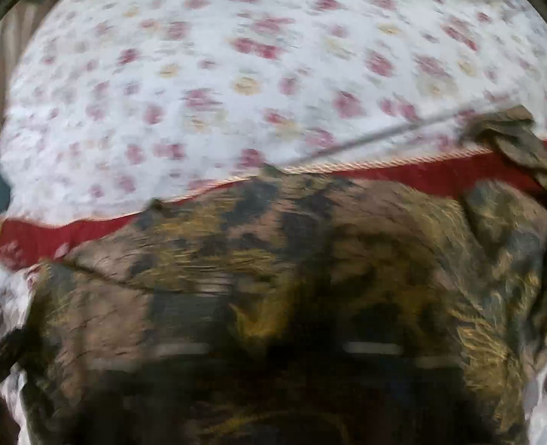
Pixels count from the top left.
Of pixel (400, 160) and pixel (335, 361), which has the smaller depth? pixel (335, 361)
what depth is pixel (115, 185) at roughly 27.7cm
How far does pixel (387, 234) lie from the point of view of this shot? roughly 15.2cm
